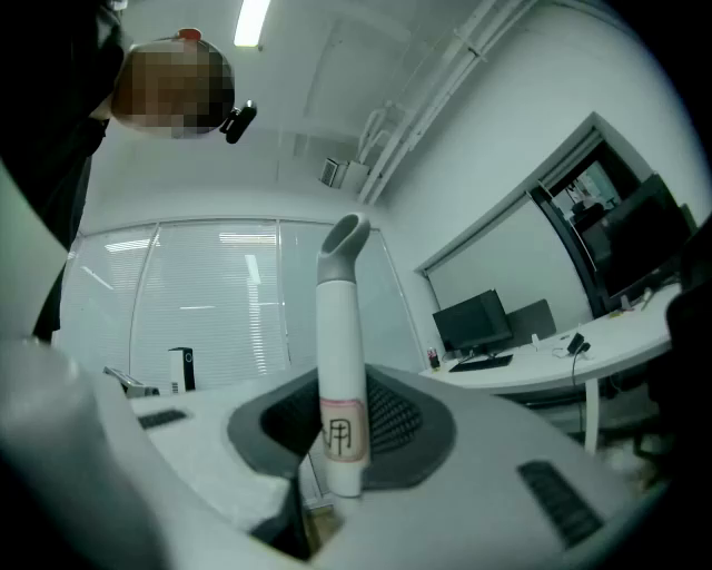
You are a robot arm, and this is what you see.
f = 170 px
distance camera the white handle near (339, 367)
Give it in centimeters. Around 7.1 cm.
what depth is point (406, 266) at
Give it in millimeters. Approximately 1800 mm.
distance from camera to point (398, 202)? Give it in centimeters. Estimated at 193.0 cm.
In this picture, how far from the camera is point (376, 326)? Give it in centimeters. Its depth is about 138.5 cm.
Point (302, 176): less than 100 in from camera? yes
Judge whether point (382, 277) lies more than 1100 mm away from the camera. yes
